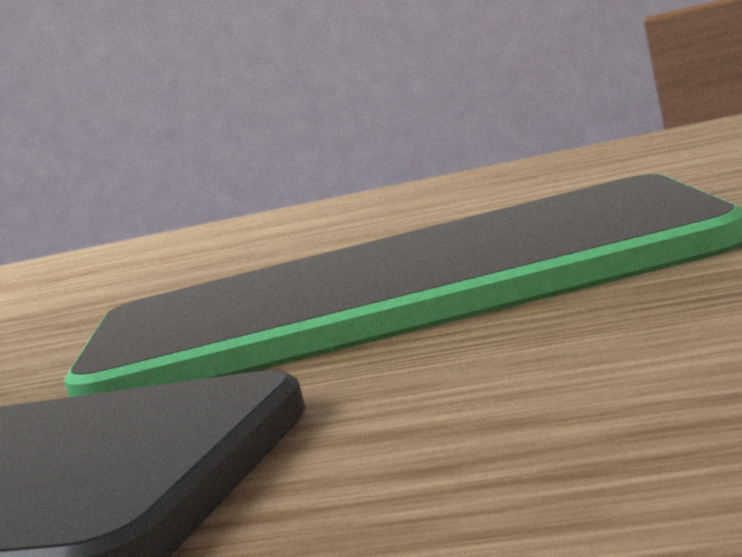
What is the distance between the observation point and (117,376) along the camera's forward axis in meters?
0.263

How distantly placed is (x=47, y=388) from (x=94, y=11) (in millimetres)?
3517

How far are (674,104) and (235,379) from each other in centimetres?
247.0

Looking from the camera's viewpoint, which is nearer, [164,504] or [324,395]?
[164,504]

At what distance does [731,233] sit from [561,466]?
109mm

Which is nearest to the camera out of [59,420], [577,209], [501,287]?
[59,420]

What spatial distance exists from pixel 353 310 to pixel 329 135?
3.721m

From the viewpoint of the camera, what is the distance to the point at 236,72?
12.530ft

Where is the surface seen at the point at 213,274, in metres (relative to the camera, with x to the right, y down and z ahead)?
(-0.049, -0.001, 0.389)

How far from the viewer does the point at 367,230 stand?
39.8 centimetres

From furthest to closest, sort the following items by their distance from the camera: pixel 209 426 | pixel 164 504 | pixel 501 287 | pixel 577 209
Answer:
pixel 577 209 → pixel 501 287 → pixel 209 426 → pixel 164 504

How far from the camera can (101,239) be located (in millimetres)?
3720

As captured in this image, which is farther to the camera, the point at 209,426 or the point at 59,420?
the point at 59,420

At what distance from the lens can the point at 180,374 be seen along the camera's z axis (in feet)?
0.865

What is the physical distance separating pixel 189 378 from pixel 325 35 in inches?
147.02

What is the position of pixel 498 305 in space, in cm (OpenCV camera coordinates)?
(2.7, 0.6, 26.5)

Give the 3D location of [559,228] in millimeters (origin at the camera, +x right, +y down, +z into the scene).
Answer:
(44, -12, 292)

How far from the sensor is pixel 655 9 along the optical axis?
4.357 m

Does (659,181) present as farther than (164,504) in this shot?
Yes

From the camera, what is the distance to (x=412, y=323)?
0.265 metres

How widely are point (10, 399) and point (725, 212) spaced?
0.169m

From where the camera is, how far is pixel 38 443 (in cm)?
22.2

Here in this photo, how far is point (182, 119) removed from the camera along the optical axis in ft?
12.375
